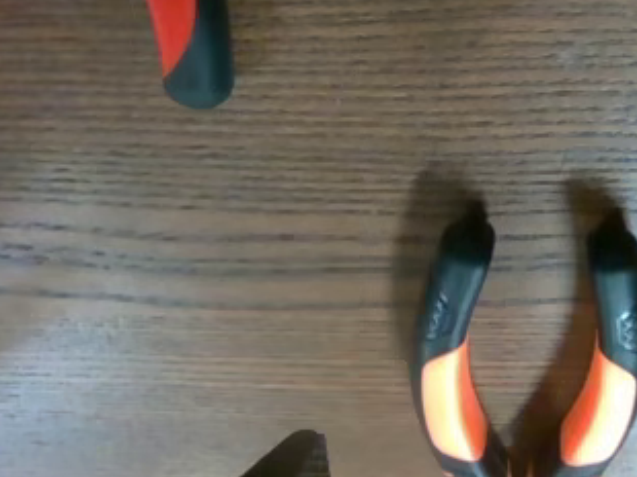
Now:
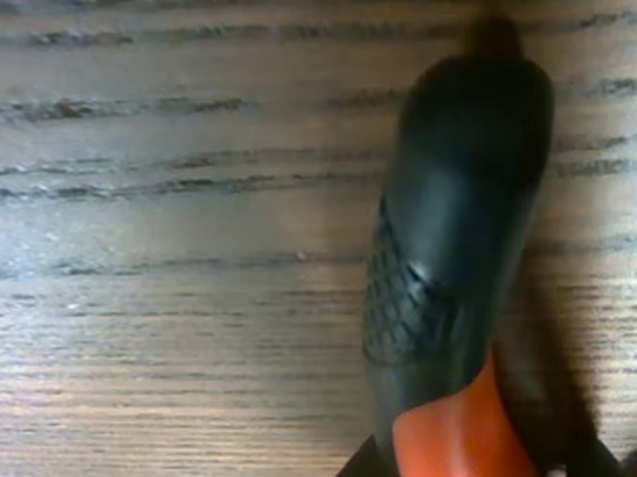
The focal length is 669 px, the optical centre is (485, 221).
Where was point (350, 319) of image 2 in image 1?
[389, 335]
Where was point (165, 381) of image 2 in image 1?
[292, 367]
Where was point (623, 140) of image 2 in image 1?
[510, 258]
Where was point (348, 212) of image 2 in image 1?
[394, 284]
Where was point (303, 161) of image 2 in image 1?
[378, 261]
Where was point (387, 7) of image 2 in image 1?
[418, 206]
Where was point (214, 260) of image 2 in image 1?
[331, 303]
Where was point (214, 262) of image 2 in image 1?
[331, 304]
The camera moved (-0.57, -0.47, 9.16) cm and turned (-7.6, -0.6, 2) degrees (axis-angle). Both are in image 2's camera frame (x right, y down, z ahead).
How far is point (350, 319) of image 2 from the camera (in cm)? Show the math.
Same point in image 1: (389, 335)
Lens distortion: small
Corrected for the turn = (389, 335) rotated by (7.6, 0.6, -2) degrees = (400, 248)
Disparity in y = 248 - 319 = -71 px
Pixels from centre = 248 - 221 = 27 px
Depth = (focal length · move down - pixels from centre · move ahead) / disparity = (669 · (-0.47) - 27 · 9.16) / (-71) = (-314.43 - 247.32) / (-71) = -561.75 / (-71) = 7.9 cm
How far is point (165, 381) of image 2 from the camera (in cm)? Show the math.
Same point in image 1: (292, 367)
Lens distortion: small
Corrected for the turn = (292, 367) rotated by (7.6, 0.6, -2) degrees = (307, 282)
Disparity in x = 307 - 165 = 142 px
Pixels from centre = 307 - 485 = -178 px
Depth = (focal length · move right - pixels from centre · move ahead) / disparity = (669 · (-0.57) - (-178) · 9.16) / 142 = (-381.33 - (-1630.48)) / 142 = 1249.15 / 142 = 8.8 cm
